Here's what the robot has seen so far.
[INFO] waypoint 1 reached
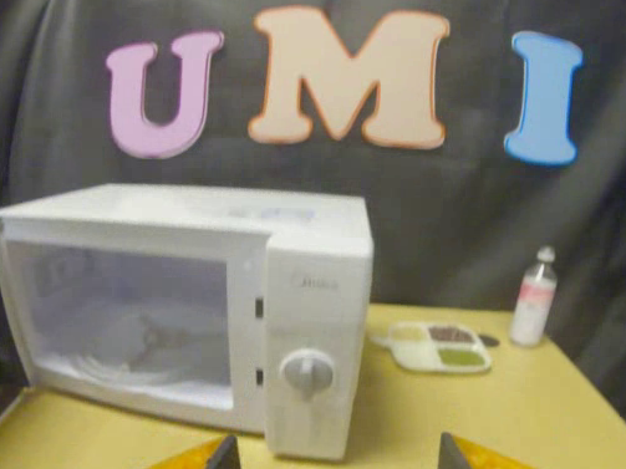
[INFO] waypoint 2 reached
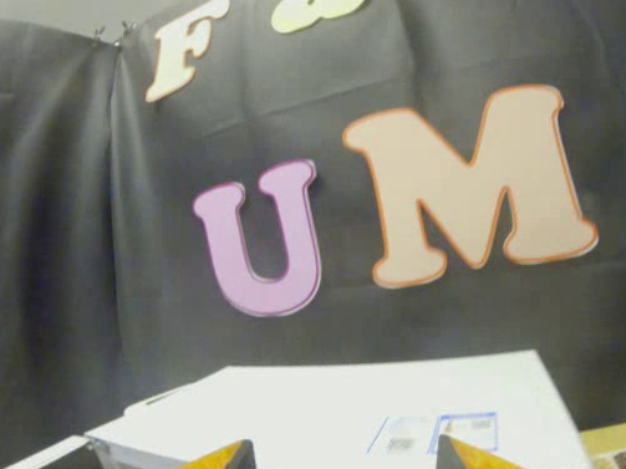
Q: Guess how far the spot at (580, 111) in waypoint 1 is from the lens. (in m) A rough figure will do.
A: ~0.65 m
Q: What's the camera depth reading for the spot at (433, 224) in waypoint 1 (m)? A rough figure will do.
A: ~0.75 m
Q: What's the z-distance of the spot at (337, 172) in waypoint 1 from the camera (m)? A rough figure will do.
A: ~0.76 m
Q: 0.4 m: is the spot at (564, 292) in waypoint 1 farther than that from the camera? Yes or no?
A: yes
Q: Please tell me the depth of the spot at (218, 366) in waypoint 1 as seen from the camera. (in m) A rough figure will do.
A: ~0.45 m
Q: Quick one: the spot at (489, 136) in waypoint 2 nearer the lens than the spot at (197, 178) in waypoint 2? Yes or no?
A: yes
